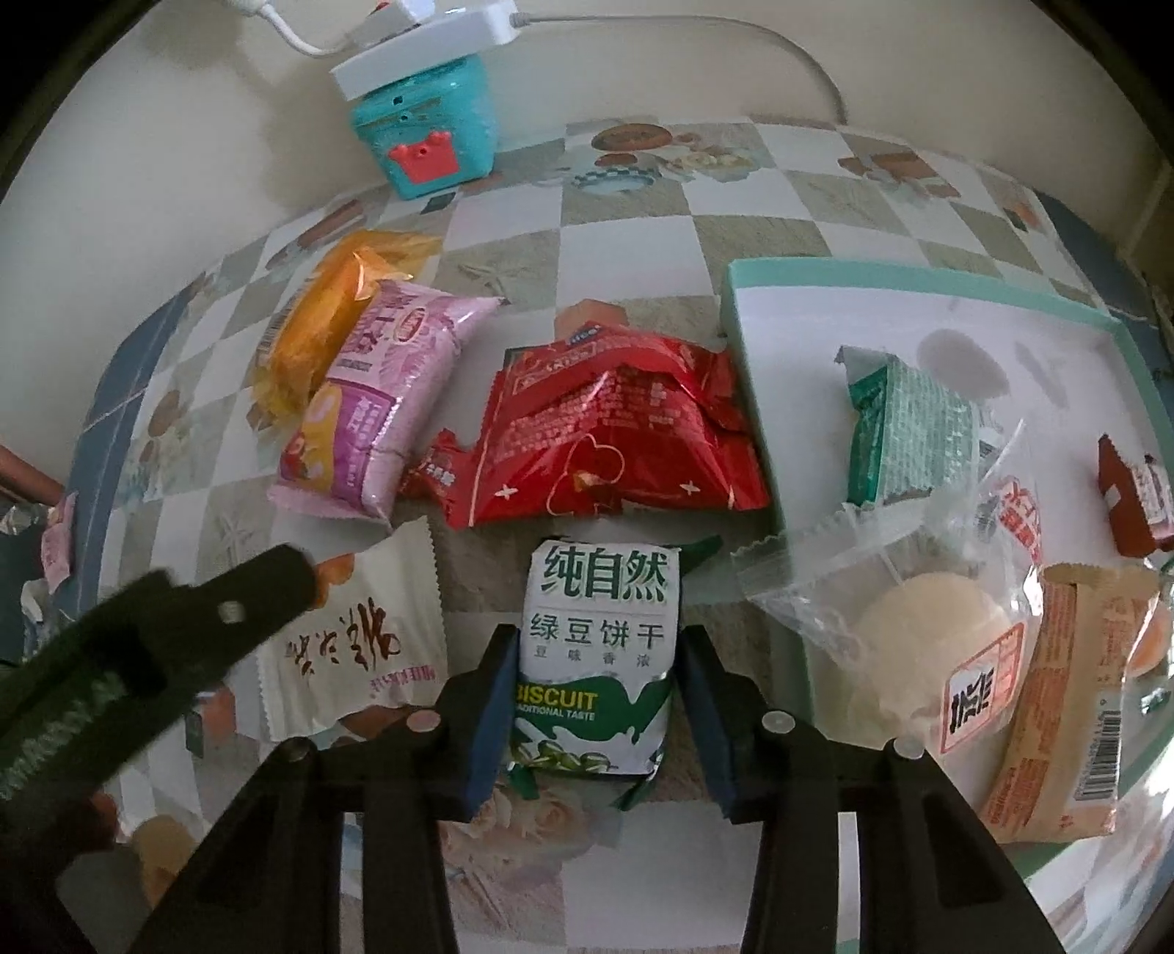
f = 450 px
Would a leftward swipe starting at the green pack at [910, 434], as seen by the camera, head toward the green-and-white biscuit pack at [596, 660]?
yes
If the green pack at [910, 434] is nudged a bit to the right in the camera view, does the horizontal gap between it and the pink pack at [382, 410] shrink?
no
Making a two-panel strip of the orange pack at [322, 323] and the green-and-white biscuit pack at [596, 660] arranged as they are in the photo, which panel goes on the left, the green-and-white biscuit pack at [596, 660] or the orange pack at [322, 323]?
the orange pack
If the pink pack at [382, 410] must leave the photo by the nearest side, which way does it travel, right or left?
left
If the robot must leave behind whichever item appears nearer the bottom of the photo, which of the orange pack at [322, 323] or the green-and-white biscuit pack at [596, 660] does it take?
the orange pack
